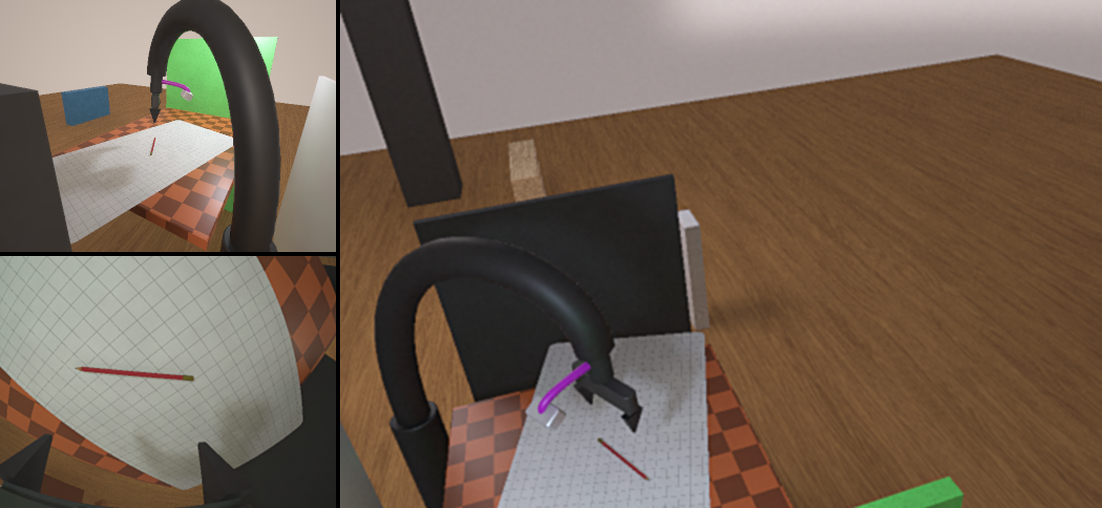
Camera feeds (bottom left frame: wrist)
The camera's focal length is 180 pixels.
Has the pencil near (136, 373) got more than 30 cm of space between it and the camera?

No.

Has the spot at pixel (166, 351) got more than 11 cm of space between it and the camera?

Yes.

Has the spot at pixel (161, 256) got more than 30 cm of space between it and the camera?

No.

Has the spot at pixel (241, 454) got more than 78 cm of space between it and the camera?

No.

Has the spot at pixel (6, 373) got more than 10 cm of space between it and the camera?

Yes.

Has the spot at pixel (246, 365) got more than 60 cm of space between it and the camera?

No.

